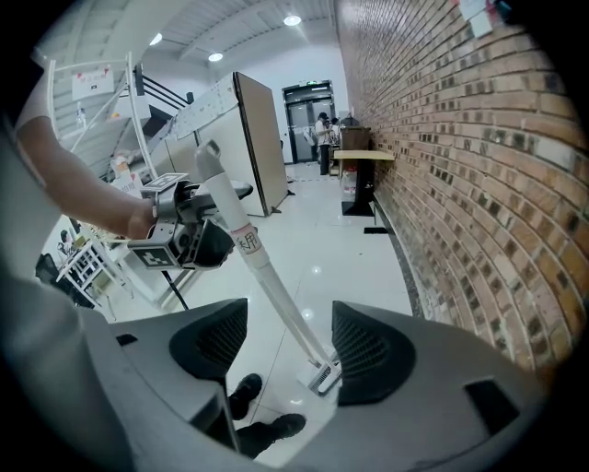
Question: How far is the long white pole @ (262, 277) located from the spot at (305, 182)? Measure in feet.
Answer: 10.0

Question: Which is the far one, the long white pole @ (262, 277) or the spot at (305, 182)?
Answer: spot at (305, 182)

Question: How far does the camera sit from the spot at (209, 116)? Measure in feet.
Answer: 4.0

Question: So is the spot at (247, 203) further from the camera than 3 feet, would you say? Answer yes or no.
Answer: yes

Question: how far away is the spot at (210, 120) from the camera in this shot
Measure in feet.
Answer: 4.1

